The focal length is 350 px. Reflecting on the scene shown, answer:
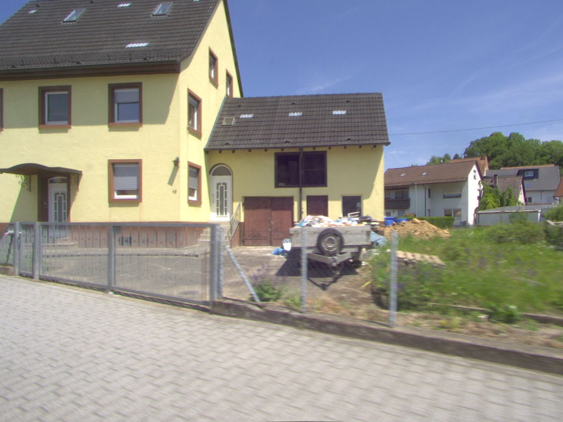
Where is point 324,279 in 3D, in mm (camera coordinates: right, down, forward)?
(982, 1493, 7803)

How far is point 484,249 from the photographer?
872cm

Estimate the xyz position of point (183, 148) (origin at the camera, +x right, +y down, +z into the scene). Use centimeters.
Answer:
(-374, -231, 1356)

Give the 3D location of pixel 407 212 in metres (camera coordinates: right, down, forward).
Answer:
(18.89, 0.22, 50.41)

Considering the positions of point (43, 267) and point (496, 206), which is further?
point (496, 206)

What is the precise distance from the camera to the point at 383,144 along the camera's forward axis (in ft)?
46.7

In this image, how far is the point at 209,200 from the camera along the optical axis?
52.7 feet

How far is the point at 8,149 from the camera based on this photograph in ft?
47.9

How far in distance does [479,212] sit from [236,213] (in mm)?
43337

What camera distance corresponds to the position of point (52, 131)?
46.8 feet

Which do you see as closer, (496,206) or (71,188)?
(71,188)

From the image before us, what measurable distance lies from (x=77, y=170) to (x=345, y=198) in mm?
10748

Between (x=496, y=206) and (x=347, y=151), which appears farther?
(x=496, y=206)

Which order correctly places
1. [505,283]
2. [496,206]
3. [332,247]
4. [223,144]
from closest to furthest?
[505,283] → [332,247] → [223,144] → [496,206]

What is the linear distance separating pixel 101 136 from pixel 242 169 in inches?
223

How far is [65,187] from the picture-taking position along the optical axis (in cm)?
1449

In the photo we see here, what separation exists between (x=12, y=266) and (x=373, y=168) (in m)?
12.5

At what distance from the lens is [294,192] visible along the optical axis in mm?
15507

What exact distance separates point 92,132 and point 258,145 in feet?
21.3

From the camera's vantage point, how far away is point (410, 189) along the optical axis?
5014 cm

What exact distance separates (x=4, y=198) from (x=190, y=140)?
777 centimetres

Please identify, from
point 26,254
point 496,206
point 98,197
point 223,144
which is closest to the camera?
point 26,254

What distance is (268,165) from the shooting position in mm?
15679
